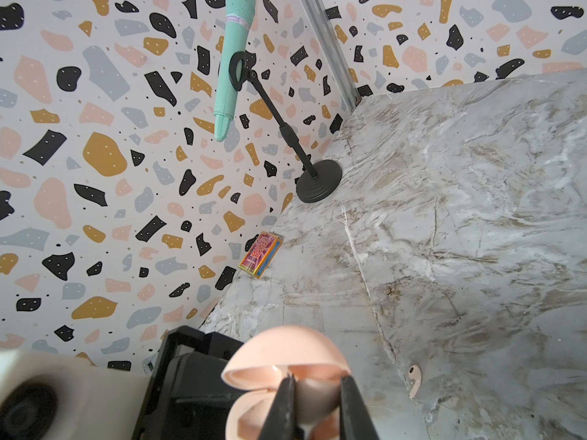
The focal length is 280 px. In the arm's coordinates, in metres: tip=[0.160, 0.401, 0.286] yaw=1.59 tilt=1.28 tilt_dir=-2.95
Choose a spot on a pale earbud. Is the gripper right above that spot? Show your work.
Pale earbud: pixel (315, 400)
Going straight down, the gripper lands at: (318, 393)
Gap right in the image ≈ -0.002 m
Gap up in the image ≈ -0.002 m
Image right, in the arm's axes = (cos(yaw), sin(yaw)) = (cos(1.59), sin(1.59)) = (-0.019, 1.000)
Image up, in the arm's axes = (-sin(yaw), cos(yaw)) = (-1.000, -0.019)
Move = gap right × image right + gap up × image up = -0.002 × (-0.019, 1.000) + (-0.002) × (-1.000, -0.019) = (0.002, -0.002) m
Goal = tip + move = (0.160, 0.401) + (0.002, -0.002) = (0.162, 0.399) m
Distance to move = √(0.002² + (-0.002)²) = 0.003 m
Lined up (within 0.02 m)? 0.003 < 0.02, so yes
